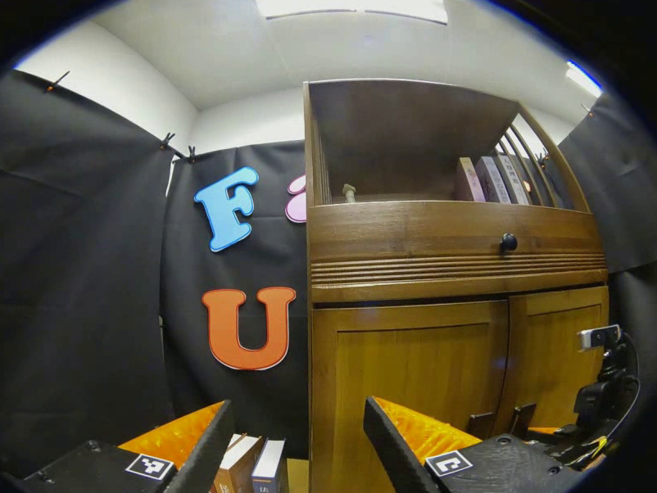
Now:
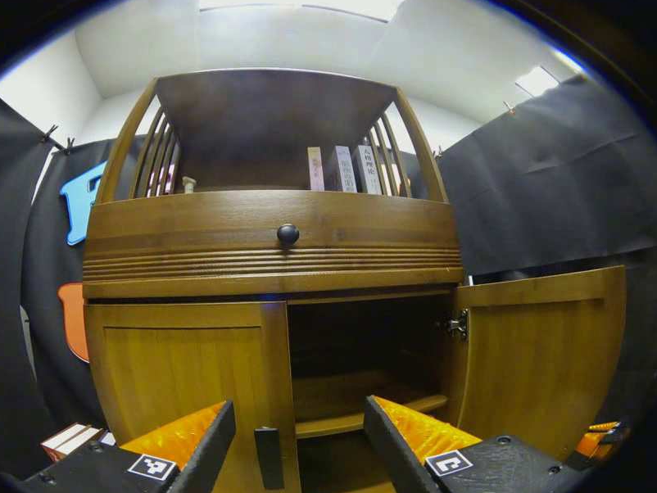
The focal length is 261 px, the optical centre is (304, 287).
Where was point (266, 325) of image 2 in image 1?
[493, 322]
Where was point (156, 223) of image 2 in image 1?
[389, 228]
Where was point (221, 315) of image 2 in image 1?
[460, 315]
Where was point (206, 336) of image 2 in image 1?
[446, 335]
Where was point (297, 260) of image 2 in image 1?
[514, 265]
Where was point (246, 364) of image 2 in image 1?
[475, 360]
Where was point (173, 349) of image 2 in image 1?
[413, 349]
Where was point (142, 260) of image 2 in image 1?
[383, 264]
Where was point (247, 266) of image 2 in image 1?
[480, 270]
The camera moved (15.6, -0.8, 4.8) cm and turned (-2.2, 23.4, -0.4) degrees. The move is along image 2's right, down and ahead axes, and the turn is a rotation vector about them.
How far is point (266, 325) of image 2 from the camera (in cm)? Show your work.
Same point in image 1: (493, 322)
Lens distortion: too large to triangulate
Estimated depth ≈ 29.3 cm
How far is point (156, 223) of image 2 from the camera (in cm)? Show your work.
Same point in image 1: (389, 228)
Lens distortion: too large to triangulate
Estimated depth ≈ 27.1 cm
